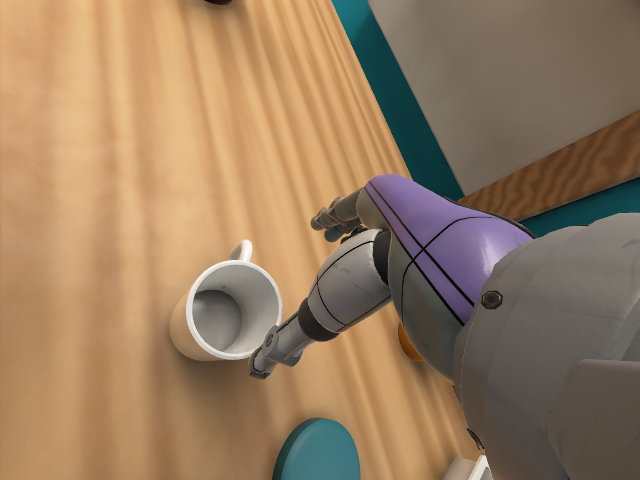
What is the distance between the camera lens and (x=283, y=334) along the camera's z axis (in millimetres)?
126

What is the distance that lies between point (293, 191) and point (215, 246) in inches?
6.71

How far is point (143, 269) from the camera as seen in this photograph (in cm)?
25.2

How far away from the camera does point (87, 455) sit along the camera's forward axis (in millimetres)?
186

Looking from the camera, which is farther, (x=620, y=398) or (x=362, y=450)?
(x=362, y=450)

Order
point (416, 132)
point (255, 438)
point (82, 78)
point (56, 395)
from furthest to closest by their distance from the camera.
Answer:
point (416, 132) → point (82, 78) → point (255, 438) → point (56, 395)

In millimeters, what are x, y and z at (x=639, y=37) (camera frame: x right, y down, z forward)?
(892, -565, 696)

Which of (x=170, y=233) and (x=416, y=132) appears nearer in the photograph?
(x=170, y=233)

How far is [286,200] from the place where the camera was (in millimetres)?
406

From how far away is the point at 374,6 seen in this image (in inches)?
51.39

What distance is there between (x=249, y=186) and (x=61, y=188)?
7.77 inches

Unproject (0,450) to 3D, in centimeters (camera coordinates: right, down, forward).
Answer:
(-21.2, 14.0, 16.5)

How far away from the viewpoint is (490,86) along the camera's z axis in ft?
3.145

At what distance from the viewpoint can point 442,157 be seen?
1.327 metres

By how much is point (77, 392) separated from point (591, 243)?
0.304 metres

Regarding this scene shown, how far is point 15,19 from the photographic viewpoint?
0.270 m

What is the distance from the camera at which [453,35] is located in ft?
3.413

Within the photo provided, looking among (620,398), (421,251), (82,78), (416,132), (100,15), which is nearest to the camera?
(620,398)

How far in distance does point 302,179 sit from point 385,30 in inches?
51.63

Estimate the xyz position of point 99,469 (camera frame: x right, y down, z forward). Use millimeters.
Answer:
(-165, 172, 187)

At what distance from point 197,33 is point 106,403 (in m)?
0.542

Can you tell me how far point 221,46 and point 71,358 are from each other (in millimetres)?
518
